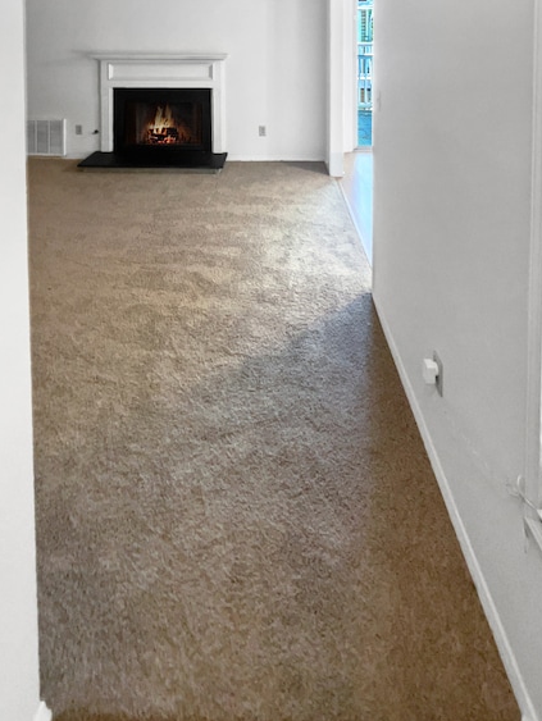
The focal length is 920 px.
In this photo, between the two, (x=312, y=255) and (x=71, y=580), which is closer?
(x=71, y=580)

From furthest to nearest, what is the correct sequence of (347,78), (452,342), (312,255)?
(347,78), (312,255), (452,342)

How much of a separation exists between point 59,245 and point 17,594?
4946mm

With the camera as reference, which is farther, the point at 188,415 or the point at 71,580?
the point at 188,415

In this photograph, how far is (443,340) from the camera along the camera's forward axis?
3.06 m

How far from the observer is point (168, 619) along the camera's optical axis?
2.35 metres

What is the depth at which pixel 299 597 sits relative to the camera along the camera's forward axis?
96.5 inches

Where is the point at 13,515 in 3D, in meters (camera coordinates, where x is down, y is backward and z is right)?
(0.28, -1.69, -0.47)

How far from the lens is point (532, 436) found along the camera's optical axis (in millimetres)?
1976

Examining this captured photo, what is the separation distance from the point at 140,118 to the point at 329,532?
8.59m

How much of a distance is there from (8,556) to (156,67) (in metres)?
9.30

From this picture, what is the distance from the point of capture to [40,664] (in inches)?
85.7

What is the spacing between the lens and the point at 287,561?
2617 mm

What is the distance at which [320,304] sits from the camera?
16.7 feet

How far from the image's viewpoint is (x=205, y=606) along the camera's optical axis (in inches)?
94.7

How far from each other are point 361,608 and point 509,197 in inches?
43.4

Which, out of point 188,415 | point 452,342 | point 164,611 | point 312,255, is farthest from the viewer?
point 312,255

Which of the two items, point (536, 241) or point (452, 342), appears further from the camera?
point (452, 342)

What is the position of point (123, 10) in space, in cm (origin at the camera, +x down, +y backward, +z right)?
(-386, -999, -163)

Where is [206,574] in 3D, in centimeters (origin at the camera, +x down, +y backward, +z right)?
(59, -254, -18)

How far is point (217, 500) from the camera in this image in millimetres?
2942

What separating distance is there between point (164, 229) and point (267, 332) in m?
2.58

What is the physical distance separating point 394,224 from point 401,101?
603 mm
